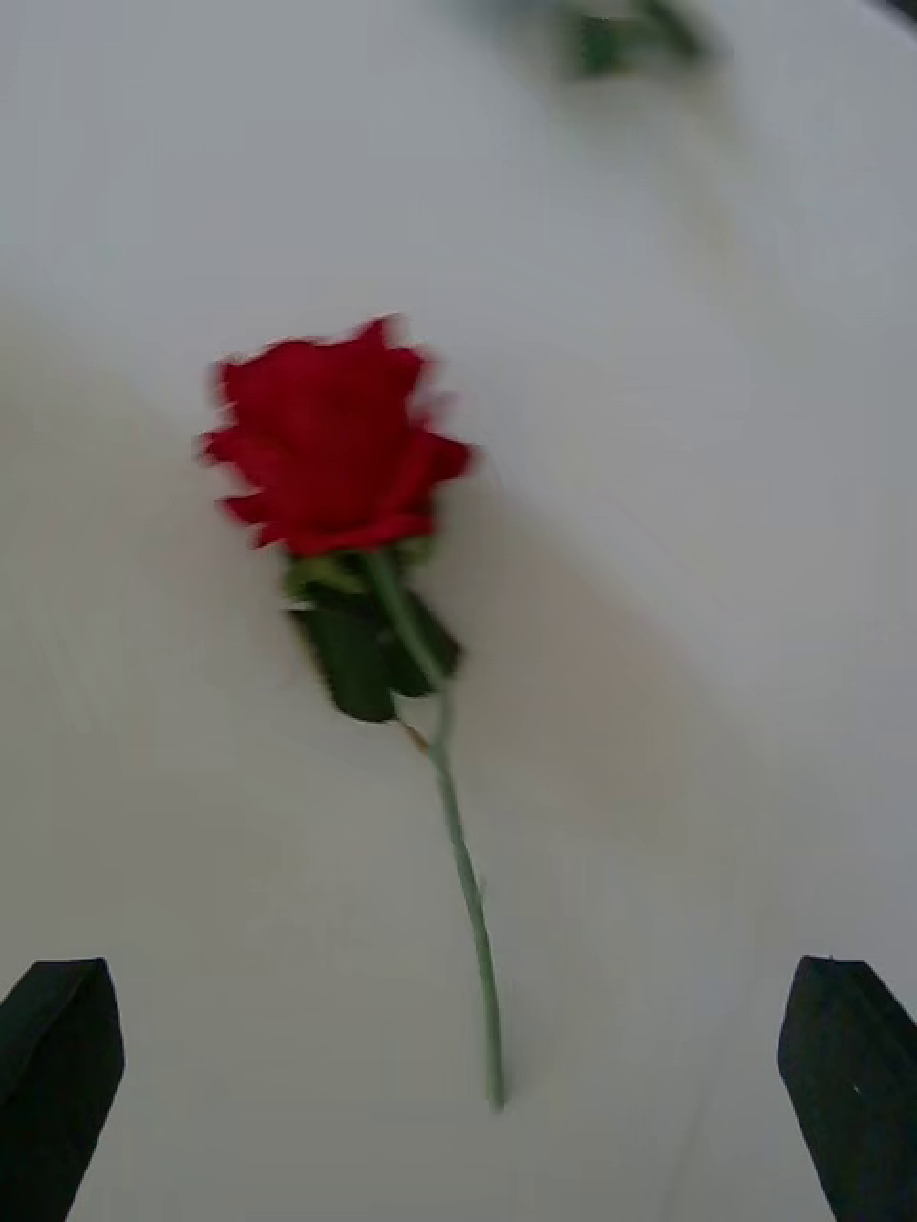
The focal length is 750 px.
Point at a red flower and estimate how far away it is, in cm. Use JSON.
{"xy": [319, 447], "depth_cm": 21.0}
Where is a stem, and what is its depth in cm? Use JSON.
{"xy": [383, 569], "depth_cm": 24.6}
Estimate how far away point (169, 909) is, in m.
0.270
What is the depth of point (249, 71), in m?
0.251
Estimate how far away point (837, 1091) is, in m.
0.086
